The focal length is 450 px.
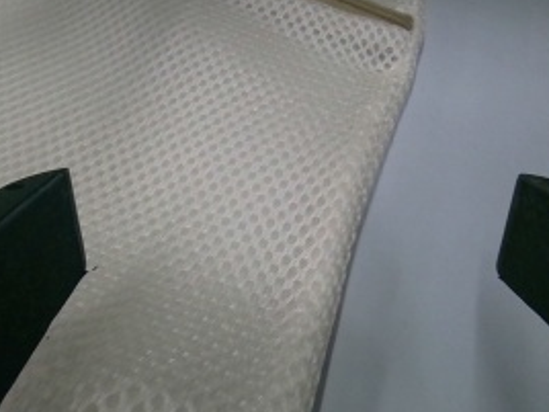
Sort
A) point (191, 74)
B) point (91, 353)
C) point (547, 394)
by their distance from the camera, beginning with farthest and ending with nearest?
point (191, 74)
point (547, 394)
point (91, 353)

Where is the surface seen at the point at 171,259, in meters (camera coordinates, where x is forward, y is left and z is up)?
(0.123, 0.029, -0.015)

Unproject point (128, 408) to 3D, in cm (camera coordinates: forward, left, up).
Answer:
(9.6, 3.2, -4.4)

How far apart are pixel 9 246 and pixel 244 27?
0.417 ft

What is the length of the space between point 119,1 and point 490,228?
0.157 metres

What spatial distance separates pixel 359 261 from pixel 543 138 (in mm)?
87

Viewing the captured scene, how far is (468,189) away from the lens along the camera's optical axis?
0.149m

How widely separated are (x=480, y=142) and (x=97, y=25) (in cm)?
14.6

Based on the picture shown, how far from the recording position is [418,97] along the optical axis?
0.546 feet

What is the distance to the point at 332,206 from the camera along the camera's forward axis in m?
0.134

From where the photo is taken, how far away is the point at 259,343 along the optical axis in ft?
0.368

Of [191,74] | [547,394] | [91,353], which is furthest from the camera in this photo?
[191,74]

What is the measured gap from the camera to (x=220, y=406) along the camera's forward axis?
0.330 ft

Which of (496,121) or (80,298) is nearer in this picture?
(80,298)

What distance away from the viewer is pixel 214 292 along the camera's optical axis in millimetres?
119

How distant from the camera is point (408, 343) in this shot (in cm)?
12.3

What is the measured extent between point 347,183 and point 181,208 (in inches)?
2.01

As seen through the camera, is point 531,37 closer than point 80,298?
No

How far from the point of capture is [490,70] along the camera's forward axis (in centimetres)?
17.5

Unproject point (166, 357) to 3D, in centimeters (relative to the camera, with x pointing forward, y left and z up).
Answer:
(10.6, 2.6, -3.6)

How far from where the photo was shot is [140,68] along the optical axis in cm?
15.5

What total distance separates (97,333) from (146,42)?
0.356ft

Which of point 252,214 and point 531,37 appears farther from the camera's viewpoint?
point 531,37
